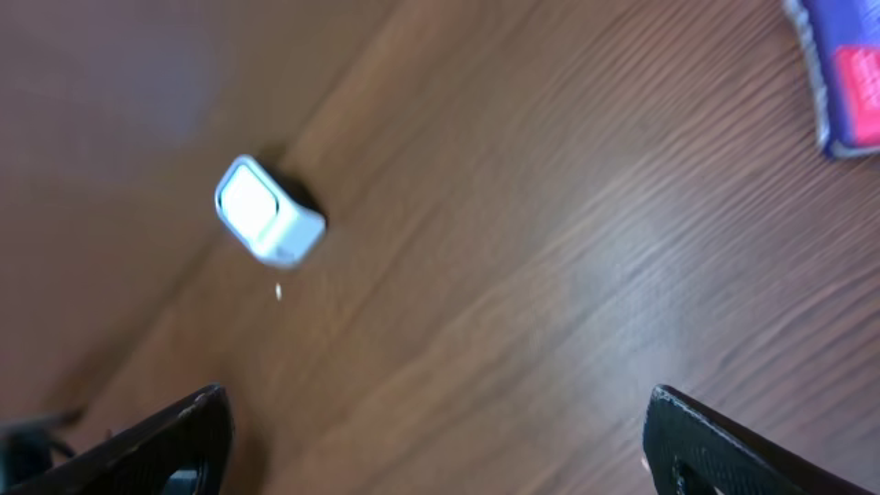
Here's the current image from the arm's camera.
Measured sideways from the fingers, the position of the package at (835,22) is 27.4 cm to the right.
Measured along the approach axis, the fingertips are short of the package at (835,22) by 27.3 cm.
